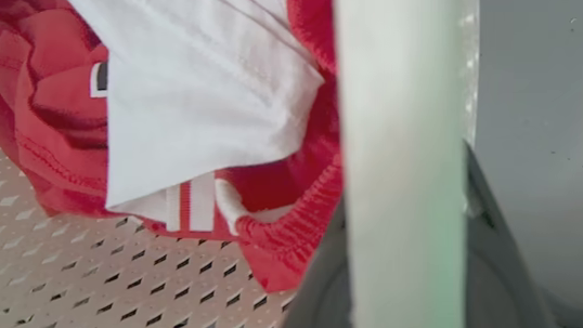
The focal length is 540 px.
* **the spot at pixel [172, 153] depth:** 8.1 inches
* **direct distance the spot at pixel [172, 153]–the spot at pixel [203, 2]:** 2.2 inches
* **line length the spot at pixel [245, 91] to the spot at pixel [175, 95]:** 1.1 inches
